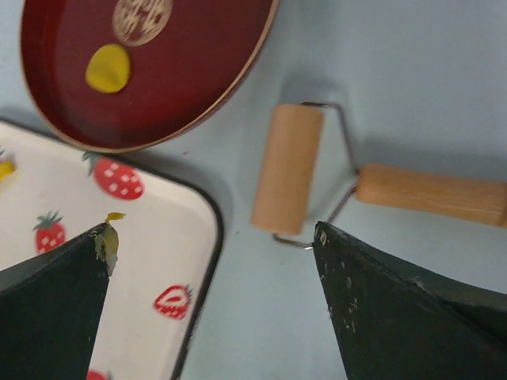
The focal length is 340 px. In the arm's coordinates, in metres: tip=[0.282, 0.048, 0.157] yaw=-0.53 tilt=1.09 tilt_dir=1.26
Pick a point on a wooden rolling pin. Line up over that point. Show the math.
Wooden rolling pin: at (504, 205)
Going straight down, the gripper lands at: (281, 236)
Offset right in the picture ≈ 0.140 m
Offset up in the picture ≈ 0.016 m
Picture right, in the arm's axes = (cos(yaw), sin(yaw)) = (cos(-0.53), sin(-0.53)) = (0.863, -0.506)
Picture up, in the arm's axes = (-sin(yaw), cos(yaw)) = (0.506, 0.863)
Move = offset right × picture right + offset up × picture up = 0.140 × (0.863, -0.506) + 0.016 × (0.506, 0.863) = (0.129, -0.057) m
New position = tip + move = (0.282, 0.048) + (0.129, -0.057) = (0.411, -0.009) m
Length of the move = √(0.129² + (-0.057)²) = 0.141 m
Lined up to begin with (within 0.02 m)? 0.141 ≥ 0.02, so no
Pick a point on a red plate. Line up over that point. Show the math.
Red plate: at (191, 39)
Going straight down, the gripper lands at: (281, 236)
Offset right in the picture ≈ -0.078 m
Offset up in the picture ≈ 0.187 m
Picture right, in the arm's axes = (cos(yaw), sin(yaw)) = (cos(-0.53), sin(-0.53)) = (0.863, -0.506)
Picture up, in the arm's axes = (-sin(yaw), cos(yaw)) = (0.506, 0.863)
Move = offset right × picture right + offset up × picture up = -0.078 × (0.863, -0.506) + 0.187 × (0.506, 0.863) = (0.027, 0.201) m
New position = tip + move = (0.282, 0.048) + (0.027, 0.201) = (0.309, 0.249) m
Length of the move = √(0.027² + 0.201²) = 0.203 m
Lined up to begin with (within 0.02 m)? 0.203 ≥ 0.02, so no
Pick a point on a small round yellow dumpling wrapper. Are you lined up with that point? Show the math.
Small round yellow dumpling wrapper: at (107, 70)
Going straight down, the gripper lands at: (281, 236)
Offset right in the picture ≈ -0.175 m
Offset up in the picture ≈ 0.174 m
Picture right, in the arm's axes = (cos(yaw), sin(yaw)) = (cos(-0.53), sin(-0.53)) = (0.863, -0.506)
Picture up, in the arm's axes = (-sin(yaw), cos(yaw)) = (0.506, 0.863)
Move = offset right × picture right + offset up × picture up = -0.175 × (0.863, -0.506) + 0.174 × (0.506, 0.863) = (-0.063, 0.239) m
New position = tip + move = (0.282, 0.048) + (-0.063, 0.239) = (0.219, 0.287) m
Length of the move = √((-0.063)² + 0.239²) = 0.247 m
Lined up (within 0.02 m)? 0.247 ≥ 0.02, so no
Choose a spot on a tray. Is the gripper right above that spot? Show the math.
Tray: at (67, 186)
Going straight down, the gripper lands at: (281, 236)
Offset right in the picture ≈ -0.231 m
Offset up in the picture ≈ 0.057 m
Picture right, in the arm's axes = (cos(yaw), sin(yaw)) = (cos(-0.53), sin(-0.53)) = (0.863, -0.506)
Picture up, in the arm's axes = (-sin(yaw), cos(yaw)) = (0.506, 0.863)
Move = offset right × picture right + offset up × picture up = -0.231 × (0.863, -0.506) + 0.057 × (0.506, 0.863) = (-0.171, 0.166) m
New position = tip + move = (0.282, 0.048) + (-0.171, 0.166) = (0.111, 0.214) m
Length of the move = √((-0.171)² + 0.166²) = 0.238 m
Lined up (within 0.02 m)? 0.238 ≥ 0.02, so no
